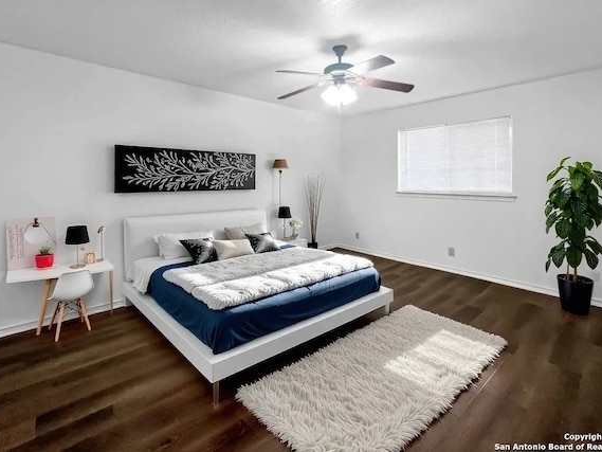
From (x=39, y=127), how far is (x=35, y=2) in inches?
49.6

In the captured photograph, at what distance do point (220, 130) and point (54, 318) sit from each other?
295 cm

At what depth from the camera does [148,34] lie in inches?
110

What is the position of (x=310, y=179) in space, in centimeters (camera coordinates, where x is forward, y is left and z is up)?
(606, -17, 85)

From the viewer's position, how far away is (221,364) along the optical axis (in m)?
2.18

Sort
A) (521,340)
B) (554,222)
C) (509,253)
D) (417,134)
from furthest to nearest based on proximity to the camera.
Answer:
(417,134) > (509,253) > (554,222) > (521,340)

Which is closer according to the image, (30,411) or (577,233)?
(30,411)

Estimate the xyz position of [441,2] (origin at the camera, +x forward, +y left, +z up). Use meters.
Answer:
(2.34, -0.98, 1.56)

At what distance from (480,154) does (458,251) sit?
1451 mm

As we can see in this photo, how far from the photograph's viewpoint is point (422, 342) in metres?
2.95

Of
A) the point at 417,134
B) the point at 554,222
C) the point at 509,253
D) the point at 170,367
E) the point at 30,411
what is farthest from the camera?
the point at 417,134

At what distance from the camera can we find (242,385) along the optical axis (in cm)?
233

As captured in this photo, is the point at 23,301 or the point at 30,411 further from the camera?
the point at 23,301

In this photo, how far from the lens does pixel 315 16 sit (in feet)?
8.22

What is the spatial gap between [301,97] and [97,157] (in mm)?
2874

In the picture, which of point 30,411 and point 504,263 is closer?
point 30,411

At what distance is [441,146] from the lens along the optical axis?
5.23m

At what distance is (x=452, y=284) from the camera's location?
4.62 metres

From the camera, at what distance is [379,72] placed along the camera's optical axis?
3875 mm

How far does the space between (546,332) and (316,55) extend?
345cm

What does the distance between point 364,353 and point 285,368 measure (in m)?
0.68

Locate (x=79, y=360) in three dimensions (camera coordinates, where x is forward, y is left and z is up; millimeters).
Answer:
(2649, 1801, -1093)

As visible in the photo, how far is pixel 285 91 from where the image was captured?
15.0ft
